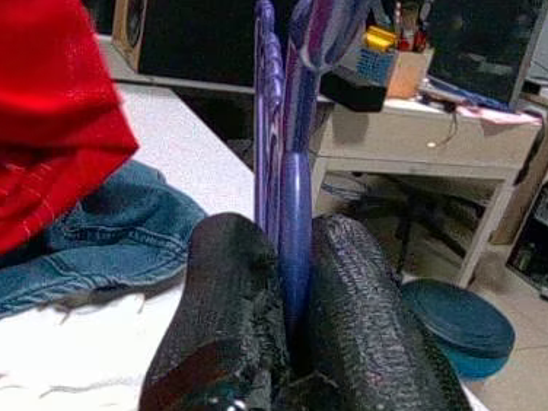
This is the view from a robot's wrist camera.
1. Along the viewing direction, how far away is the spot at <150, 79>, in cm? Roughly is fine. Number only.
89
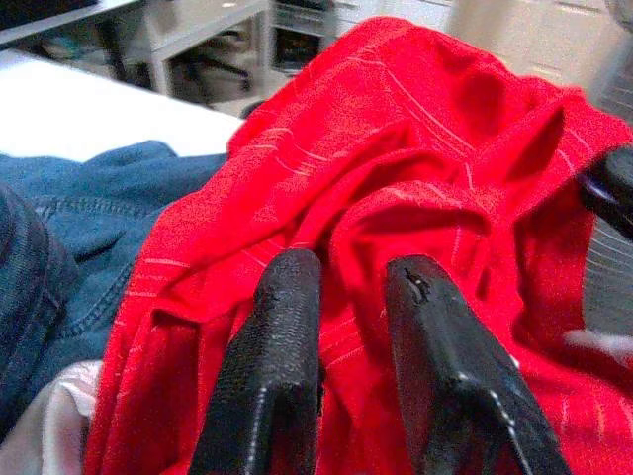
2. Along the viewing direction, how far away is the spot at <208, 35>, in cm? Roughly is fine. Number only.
93
